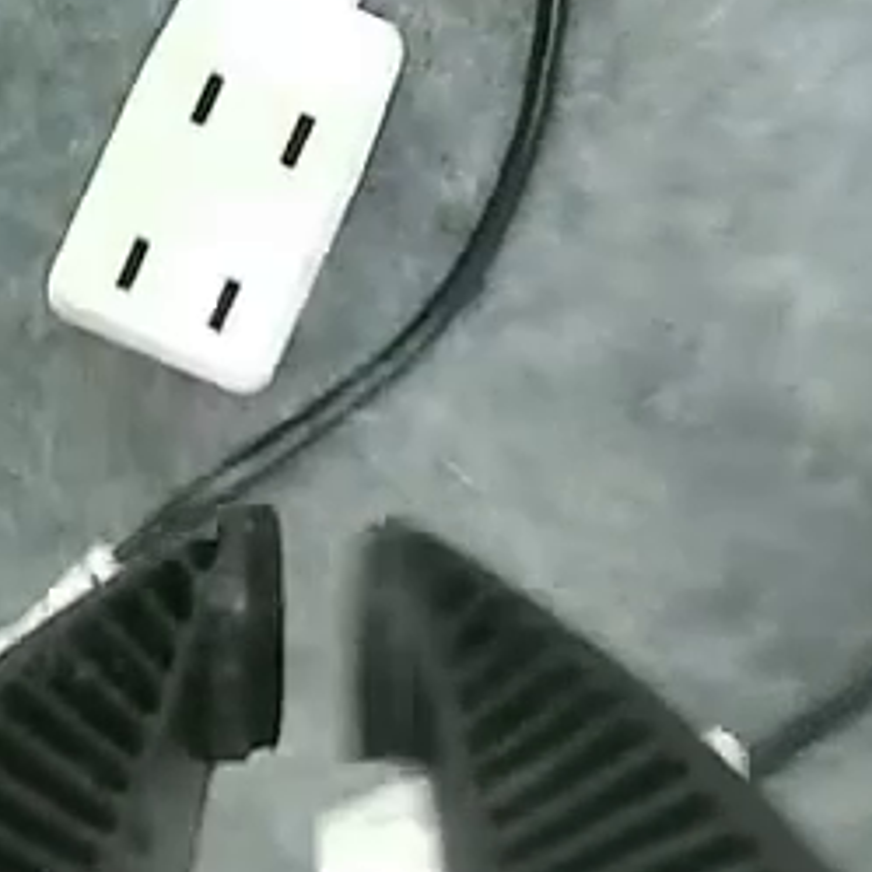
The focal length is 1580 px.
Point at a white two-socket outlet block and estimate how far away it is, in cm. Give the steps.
Pixel: (229, 169)
Edge pixels: (126, 97), (353, 198)
Span in pixels = sqrt((353 - 126)^2 + (198 - 97)^2) = 248 px
Actual span: about 3.0 cm
Depth = focal length * actual span / span in pixels = 1580 * 3.0 / 248 = 19.1 cm
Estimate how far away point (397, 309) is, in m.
0.214
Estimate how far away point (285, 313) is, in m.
0.195
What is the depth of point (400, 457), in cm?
21.5
